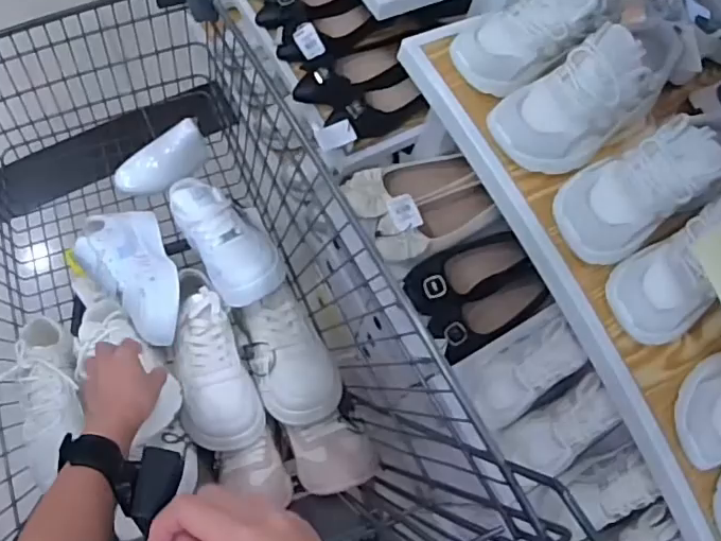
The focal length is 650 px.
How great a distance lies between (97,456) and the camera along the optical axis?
18.49 inches

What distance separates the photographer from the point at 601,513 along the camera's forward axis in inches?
30.62

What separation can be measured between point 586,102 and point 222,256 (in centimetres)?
44.5

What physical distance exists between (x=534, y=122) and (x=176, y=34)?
1.627ft

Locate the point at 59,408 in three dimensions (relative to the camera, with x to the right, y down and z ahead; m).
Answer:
(-0.331, 0.160, 0.663)

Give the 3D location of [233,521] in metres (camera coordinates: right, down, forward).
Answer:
(-0.062, 0.129, 0.312)

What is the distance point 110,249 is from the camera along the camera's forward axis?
773 millimetres

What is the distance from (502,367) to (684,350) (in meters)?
0.285

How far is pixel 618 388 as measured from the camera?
587 millimetres

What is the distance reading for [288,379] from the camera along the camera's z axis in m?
0.738

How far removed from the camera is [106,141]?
1525 mm

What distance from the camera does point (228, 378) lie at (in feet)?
2.389

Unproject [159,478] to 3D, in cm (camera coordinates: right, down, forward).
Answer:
(-15.4, 16.6, 47.9)

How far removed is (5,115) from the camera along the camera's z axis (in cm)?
79.1

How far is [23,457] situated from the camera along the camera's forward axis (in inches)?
24.56

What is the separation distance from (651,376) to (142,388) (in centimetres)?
47.5
